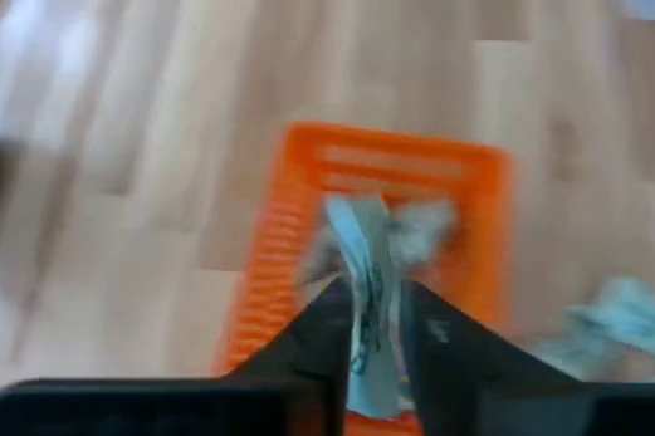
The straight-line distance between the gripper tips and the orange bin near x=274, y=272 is 4.7in.
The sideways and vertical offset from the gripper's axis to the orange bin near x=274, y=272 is 1.9in to the left and 1.6in down.
